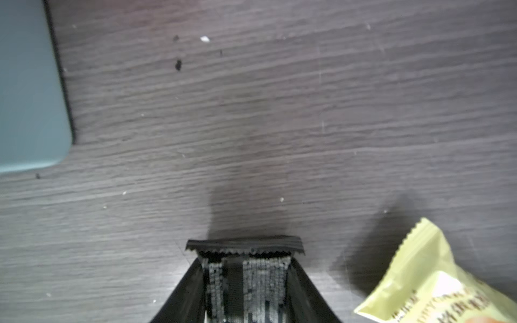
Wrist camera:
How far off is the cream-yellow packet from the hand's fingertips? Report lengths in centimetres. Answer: approximately 8.0 centimeters
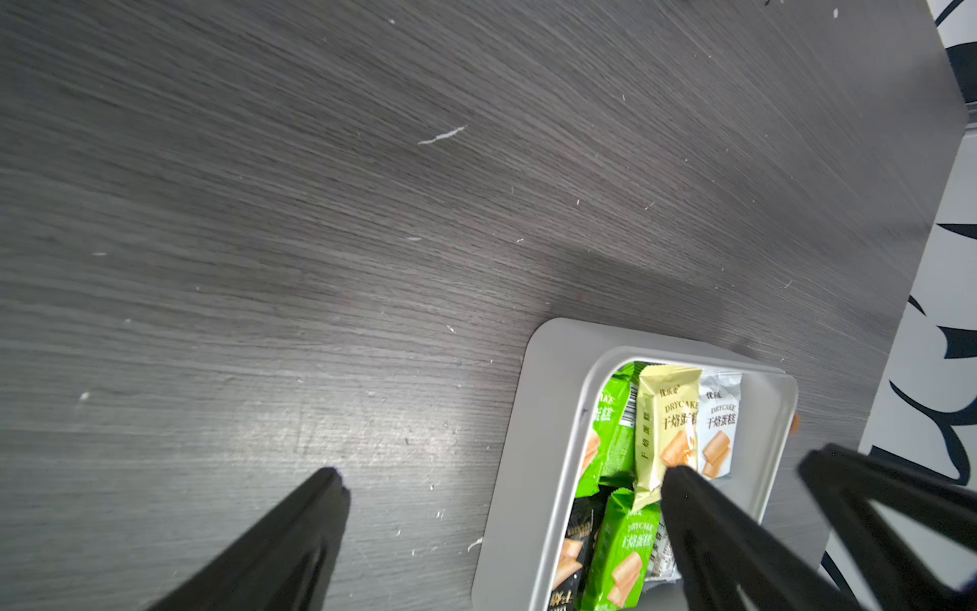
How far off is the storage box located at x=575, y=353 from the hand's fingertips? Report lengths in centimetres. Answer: approximately 8.6 centimeters
